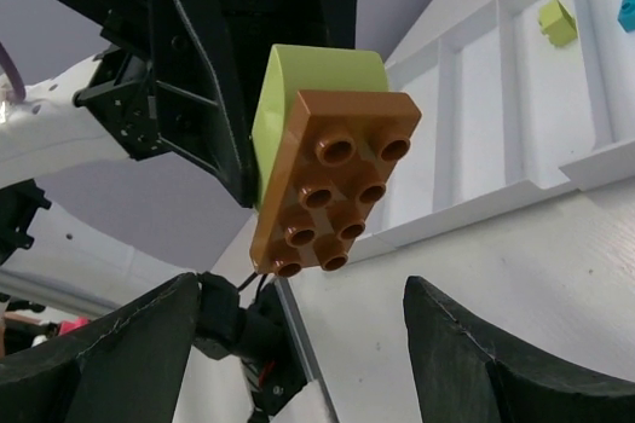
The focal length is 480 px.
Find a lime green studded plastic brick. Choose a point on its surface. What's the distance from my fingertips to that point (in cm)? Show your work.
Where the fingertips would meet: at (299, 283), depth: about 14.9 cm
Lime green studded plastic brick: at (558, 24), depth: about 44.8 cm
Forward = object depth - fingertip depth = 44.8 - 14.9 = 29.9 cm
Right of the fingertips: about 23.5 cm
Down from the fingertips: about -20.9 cm
Total distance = sqrt(forward^2 + right^2 + down^2) = sqrt(29.9^2 + 23.5^2 + (-20.9)^2) = 43.4 cm
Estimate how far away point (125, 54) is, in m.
0.306
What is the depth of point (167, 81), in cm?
18.2
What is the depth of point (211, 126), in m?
0.166
